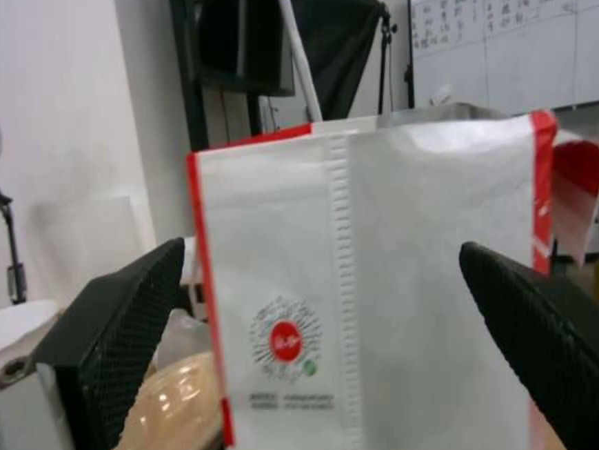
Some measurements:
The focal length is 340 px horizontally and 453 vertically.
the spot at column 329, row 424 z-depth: 216 millimeters.
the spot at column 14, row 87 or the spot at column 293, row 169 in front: The spot at column 293, row 169.
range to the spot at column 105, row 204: 782 millimeters.
